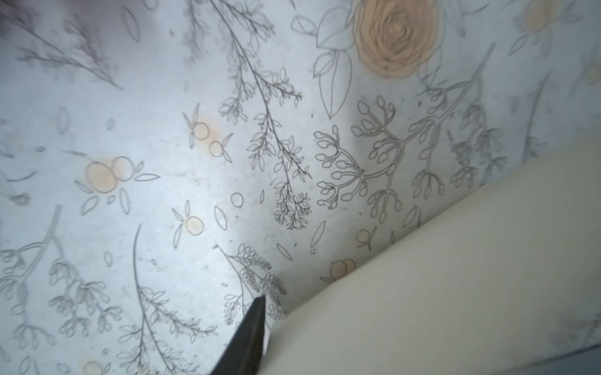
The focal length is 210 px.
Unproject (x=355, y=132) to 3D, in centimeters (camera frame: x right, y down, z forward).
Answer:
(2.5, -2.4, 9.9)

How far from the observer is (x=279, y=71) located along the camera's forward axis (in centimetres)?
9.0

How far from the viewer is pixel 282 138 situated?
0.313 feet

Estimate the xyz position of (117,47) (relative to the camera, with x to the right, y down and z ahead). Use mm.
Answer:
(-71, -51, 81)

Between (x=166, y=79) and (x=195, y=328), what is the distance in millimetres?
111

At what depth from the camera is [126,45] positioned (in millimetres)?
81

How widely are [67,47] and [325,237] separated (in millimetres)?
128

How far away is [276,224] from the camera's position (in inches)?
4.05

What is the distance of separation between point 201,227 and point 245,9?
88 millimetres

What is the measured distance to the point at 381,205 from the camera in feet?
0.352

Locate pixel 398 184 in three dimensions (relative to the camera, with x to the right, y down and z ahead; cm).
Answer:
(4.8, -0.1, 10.6)

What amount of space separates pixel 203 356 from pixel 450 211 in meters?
0.147

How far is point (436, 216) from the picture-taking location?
0.367 ft

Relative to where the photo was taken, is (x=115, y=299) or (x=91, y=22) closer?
(x=91, y=22)

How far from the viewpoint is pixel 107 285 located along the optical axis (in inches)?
3.91

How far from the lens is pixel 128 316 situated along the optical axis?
0.104m

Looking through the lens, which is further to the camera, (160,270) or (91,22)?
(160,270)

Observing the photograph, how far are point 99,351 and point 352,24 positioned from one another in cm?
18.7

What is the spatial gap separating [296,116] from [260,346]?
8.8 centimetres

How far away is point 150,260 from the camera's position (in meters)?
0.099

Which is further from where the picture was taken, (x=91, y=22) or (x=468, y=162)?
(x=468, y=162)
